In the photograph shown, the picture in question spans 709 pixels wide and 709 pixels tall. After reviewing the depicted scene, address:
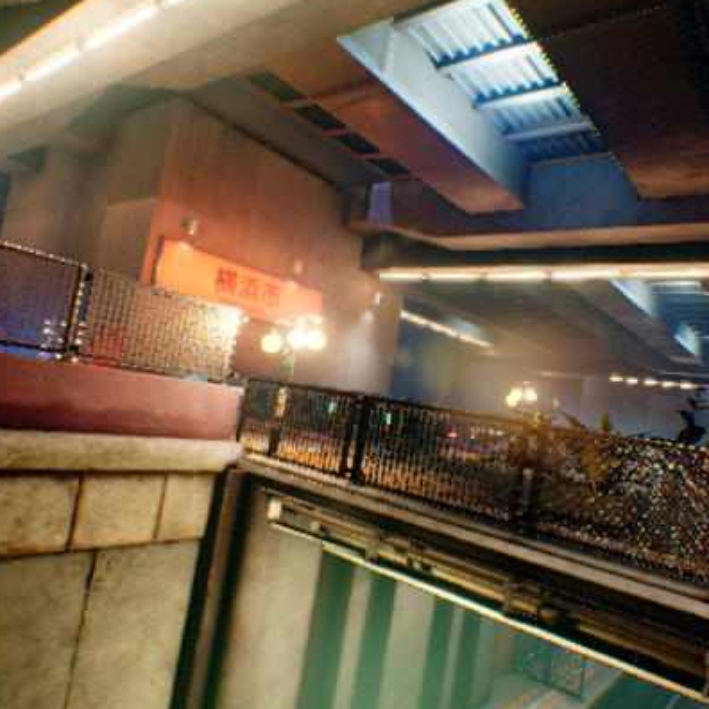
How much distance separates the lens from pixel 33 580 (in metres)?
7.14

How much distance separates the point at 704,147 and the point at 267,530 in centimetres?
1194

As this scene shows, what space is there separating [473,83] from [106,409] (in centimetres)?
1144

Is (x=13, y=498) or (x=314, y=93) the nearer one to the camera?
(x=13, y=498)

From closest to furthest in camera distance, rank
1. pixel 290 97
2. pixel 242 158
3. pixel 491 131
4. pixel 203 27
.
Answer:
pixel 203 27, pixel 491 131, pixel 290 97, pixel 242 158

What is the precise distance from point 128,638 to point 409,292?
27542 mm

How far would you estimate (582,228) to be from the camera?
1603 cm

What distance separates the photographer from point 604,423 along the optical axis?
7.64 meters

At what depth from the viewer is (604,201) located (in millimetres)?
15755

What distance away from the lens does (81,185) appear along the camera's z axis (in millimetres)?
20259

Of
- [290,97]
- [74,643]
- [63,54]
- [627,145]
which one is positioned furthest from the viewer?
[290,97]

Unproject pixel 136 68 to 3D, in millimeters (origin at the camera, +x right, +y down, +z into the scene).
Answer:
(-3836, -5077, 10340)

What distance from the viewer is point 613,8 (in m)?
8.66

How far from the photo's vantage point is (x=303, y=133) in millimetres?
20683

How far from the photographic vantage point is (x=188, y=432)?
346 inches

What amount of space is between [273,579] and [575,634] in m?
4.44

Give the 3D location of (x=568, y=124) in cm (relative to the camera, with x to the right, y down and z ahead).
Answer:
(564, -605, 1476)

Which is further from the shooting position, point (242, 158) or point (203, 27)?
point (242, 158)

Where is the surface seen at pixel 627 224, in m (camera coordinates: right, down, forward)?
(7.45, -3.54, 15.24)

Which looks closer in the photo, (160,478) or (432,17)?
(160,478)

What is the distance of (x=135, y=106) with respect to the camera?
62.9ft

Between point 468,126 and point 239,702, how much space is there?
13.4 metres

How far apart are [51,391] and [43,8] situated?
688 cm
